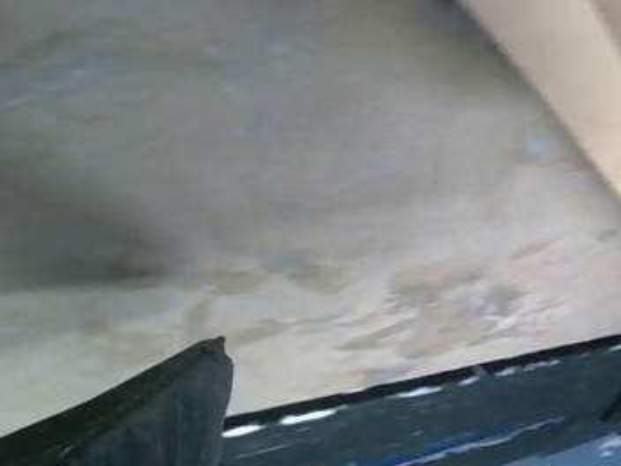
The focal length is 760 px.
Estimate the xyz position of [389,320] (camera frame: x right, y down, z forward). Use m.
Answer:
(0.022, 0.024, 0.210)

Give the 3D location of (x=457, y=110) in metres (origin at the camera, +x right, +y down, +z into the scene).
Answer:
(0.029, -0.024, 0.147)

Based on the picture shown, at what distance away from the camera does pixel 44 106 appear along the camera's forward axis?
4.57 inches

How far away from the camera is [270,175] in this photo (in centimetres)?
14.4

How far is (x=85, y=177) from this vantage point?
13.0cm

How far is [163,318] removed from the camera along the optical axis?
0.17 meters

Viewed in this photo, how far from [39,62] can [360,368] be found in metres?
0.14

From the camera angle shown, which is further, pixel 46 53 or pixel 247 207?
pixel 247 207

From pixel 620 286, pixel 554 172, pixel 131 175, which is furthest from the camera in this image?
pixel 620 286

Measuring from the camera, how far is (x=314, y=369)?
0.715 feet

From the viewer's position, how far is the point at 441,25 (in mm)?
127

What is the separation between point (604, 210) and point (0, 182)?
0.497ft

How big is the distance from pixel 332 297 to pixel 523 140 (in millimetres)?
61

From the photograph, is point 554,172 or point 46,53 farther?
point 554,172

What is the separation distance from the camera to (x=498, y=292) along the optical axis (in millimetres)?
222

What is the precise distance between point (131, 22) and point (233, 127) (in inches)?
1.07

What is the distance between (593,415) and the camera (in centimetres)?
39.6

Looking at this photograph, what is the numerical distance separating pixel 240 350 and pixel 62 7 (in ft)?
0.35

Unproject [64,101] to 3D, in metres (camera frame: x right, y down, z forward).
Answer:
(-0.034, -0.019, 0.116)

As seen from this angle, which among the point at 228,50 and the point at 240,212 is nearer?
the point at 228,50

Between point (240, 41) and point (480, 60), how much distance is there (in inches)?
1.81

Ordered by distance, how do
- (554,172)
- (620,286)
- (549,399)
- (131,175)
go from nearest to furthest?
1. (131,175)
2. (554,172)
3. (620,286)
4. (549,399)

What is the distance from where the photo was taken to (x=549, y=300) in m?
0.24
